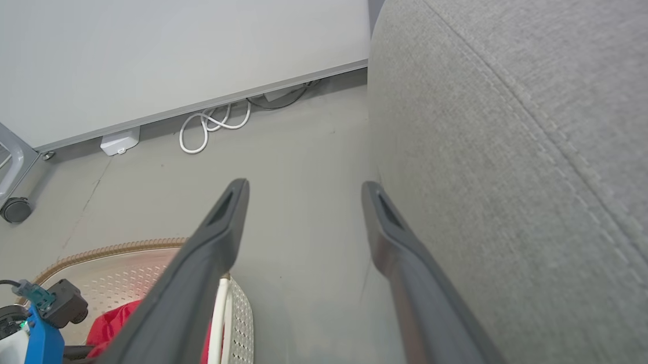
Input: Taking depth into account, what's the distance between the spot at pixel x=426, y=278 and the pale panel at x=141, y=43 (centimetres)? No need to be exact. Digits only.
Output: 68
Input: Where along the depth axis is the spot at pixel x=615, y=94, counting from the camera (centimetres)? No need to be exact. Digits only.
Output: 11
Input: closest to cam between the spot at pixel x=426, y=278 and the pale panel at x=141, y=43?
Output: spot at pixel x=426, y=278
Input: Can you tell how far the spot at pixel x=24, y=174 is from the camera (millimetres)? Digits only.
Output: 649
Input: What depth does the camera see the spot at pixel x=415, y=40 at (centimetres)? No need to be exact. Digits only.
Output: 21
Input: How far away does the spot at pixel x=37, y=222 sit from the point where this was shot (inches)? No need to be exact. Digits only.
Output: 24
